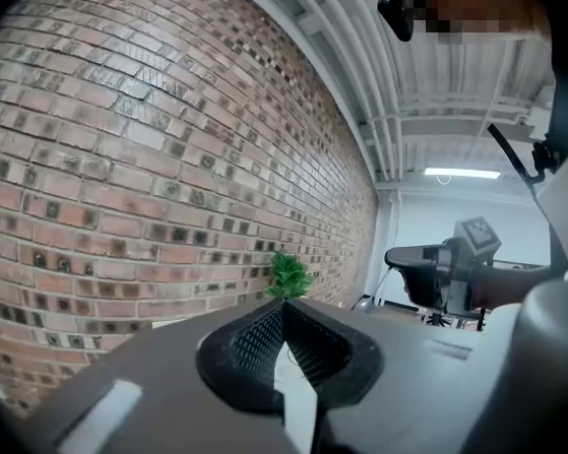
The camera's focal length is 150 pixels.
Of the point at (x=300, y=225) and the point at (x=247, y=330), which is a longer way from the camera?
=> The point at (x=300, y=225)
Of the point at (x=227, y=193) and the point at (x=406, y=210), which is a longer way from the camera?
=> The point at (x=406, y=210)
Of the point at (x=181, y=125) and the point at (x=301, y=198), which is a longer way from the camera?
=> The point at (x=301, y=198)
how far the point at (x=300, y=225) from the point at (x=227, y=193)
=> Roughly 47.7 cm
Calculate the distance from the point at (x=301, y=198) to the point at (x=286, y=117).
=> Roughly 44.1 cm
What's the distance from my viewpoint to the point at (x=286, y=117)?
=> Roughly 68.0 cm
